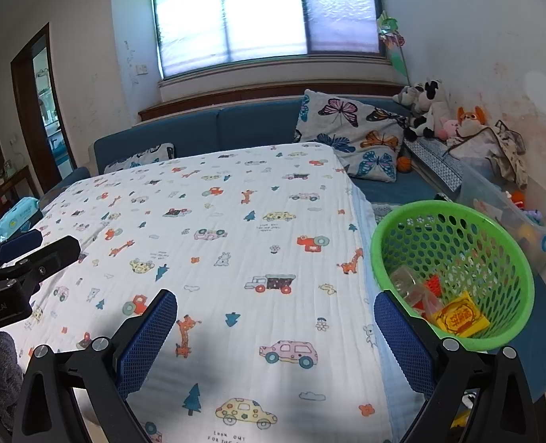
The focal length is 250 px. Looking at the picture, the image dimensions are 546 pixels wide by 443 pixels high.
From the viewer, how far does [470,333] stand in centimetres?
24.9

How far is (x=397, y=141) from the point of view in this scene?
1.148 m

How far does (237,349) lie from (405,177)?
1.182 m

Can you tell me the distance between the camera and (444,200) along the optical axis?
0.744 meters

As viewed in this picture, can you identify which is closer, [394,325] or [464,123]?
[394,325]

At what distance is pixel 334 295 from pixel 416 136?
1.227 m

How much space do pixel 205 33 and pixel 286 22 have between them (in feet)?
2.349

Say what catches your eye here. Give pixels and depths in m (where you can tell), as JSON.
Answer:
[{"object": "blue sofa", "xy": [257, 126], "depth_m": 1.319}, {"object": "red wrapper", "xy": [434, 284]}, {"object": "green perforated basket", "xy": [412, 221], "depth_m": 0.359}, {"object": "yellow packet", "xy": [460, 318], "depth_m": 0.276}, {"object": "cloth-covered table", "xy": [234, 245], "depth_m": 0.340}, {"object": "clear toy bin", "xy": [519, 213]}]

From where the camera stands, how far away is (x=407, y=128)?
113.4 cm

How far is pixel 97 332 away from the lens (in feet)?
0.732

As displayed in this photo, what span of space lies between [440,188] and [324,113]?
68.5 cm

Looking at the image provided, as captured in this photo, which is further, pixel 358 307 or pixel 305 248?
pixel 305 248

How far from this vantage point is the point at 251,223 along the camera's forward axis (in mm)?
376

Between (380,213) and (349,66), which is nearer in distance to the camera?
(380,213)

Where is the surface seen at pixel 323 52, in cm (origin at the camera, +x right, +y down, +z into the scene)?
(42.1, -144.2, 169.0)

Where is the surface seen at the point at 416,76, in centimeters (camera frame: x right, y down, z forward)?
(93.9, -95.3, 119.4)

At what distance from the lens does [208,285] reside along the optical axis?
11.07 inches

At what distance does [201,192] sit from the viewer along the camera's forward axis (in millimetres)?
491
